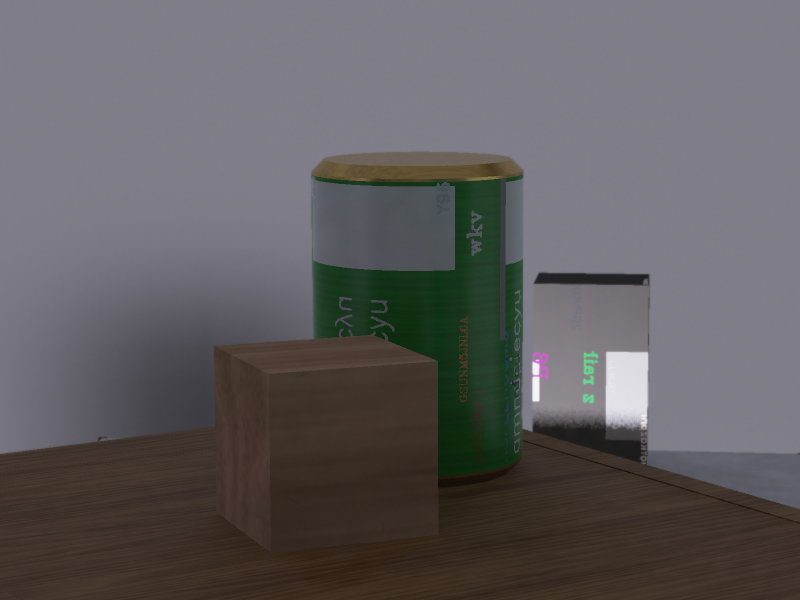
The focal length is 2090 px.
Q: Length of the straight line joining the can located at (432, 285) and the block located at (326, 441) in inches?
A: Approximately 3 inches.
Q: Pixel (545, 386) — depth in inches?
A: Approximately 69 inches.
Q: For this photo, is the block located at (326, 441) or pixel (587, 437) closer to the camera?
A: The block located at (326, 441).
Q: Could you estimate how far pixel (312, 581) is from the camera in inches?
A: Approximately 24 inches.
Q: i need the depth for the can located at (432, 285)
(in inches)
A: Approximately 27 inches.
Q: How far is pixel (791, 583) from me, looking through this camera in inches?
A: Approximately 23 inches.
